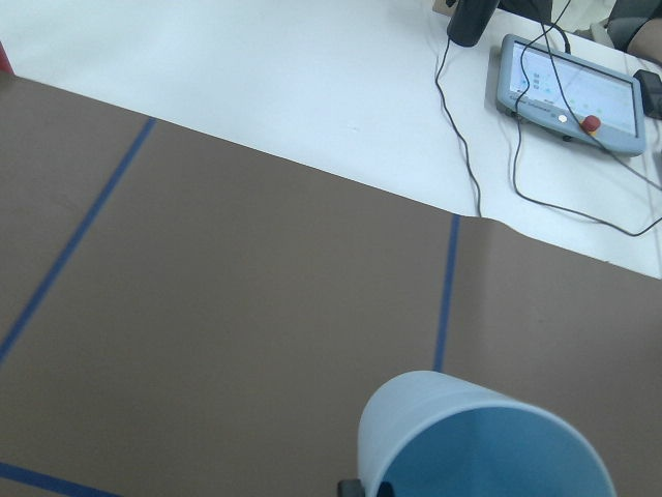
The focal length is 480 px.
Operator: In terms of distance to the camera, which is greater: the spot at x=171, y=276 or the spot at x=93, y=105?
Robot: I think the spot at x=93, y=105.
Operator: Say which is more distant from the camera: the spot at x=78, y=264 or the spot at x=310, y=171.
Robot: My answer is the spot at x=310, y=171.
Operator: From the camera's point of view, which is nearer: the spot at x=180, y=258 or the spot at x=478, y=220?
Robot: The spot at x=180, y=258, it seems.
